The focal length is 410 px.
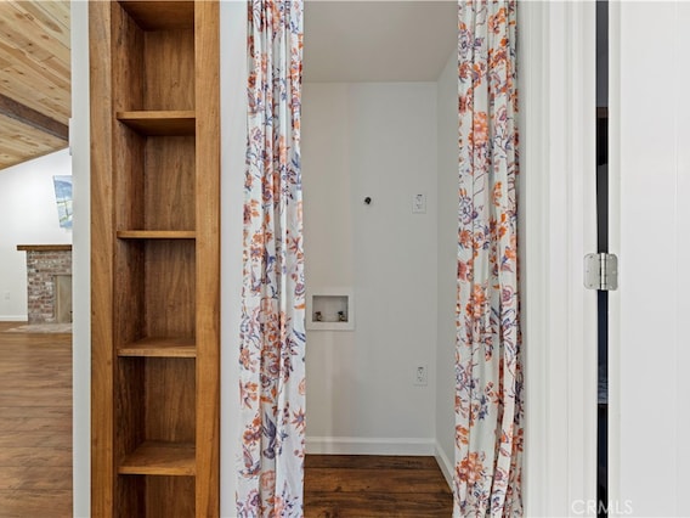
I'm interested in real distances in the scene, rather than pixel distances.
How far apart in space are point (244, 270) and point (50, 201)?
7.60m

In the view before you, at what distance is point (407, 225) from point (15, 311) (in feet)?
25.4

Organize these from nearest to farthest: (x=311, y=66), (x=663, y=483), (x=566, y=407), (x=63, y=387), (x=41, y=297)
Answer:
(x=663, y=483), (x=566, y=407), (x=311, y=66), (x=63, y=387), (x=41, y=297)

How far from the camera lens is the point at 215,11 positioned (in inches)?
55.6

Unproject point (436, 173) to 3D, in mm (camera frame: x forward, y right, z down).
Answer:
(2714, 594, -557)

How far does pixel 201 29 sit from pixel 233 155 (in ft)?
1.39

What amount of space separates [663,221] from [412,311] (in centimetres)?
177

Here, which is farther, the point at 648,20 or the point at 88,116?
the point at 88,116

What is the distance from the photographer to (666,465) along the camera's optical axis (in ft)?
3.40

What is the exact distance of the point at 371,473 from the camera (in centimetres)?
243

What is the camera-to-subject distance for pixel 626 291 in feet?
3.80

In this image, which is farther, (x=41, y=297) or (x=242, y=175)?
(x=41, y=297)

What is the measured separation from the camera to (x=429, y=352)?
2.73m

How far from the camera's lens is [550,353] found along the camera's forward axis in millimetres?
1328

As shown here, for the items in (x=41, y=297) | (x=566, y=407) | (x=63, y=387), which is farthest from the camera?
(x=41, y=297)

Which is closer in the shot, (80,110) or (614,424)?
(614,424)

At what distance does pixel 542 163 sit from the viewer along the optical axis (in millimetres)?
1361

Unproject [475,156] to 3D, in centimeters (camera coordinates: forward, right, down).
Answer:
(148, 46, -36)

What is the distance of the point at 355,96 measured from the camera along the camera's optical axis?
273cm

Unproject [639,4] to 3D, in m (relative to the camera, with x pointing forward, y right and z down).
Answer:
(1.10, 0.76, -0.66)

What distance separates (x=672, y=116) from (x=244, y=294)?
1289 millimetres

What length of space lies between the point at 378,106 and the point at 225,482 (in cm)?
229

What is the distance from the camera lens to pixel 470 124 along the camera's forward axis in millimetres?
1511
